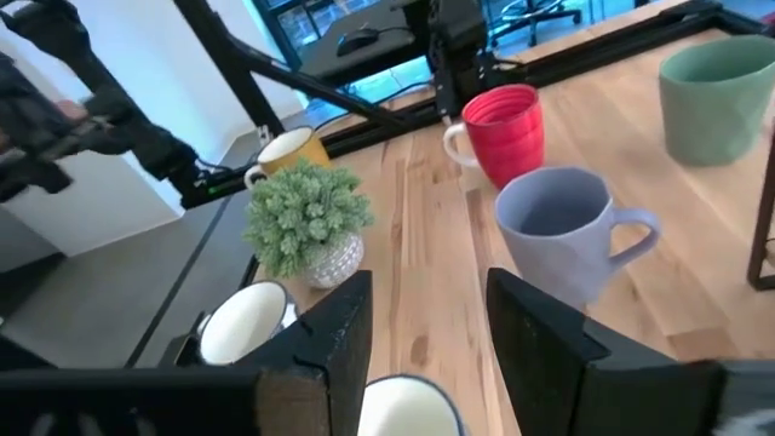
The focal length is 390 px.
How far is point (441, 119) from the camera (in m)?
0.698
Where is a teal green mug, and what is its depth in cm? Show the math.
Position in the image: (715, 108)
Edge pixels: (716, 40), (716, 164)
Span in pixels = 164 - 40 = 124 px
Physical span ≈ 12.4 cm
Depth = focal length · physical span / span in pixels = 390 · 12.4 / 124 = 39.0 cm
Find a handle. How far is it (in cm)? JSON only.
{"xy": [625, 216], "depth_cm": 28.7}
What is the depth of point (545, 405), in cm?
7.3
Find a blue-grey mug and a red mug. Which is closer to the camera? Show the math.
Blue-grey mug: at (558, 216), depth ≈ 35.4 cm
Red mug: at (501, 125), depth ≈ 41.8 cm
Depths: 35.4 < 41.8
Closer to the camera: blue-grey mug
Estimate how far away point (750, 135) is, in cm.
37.4
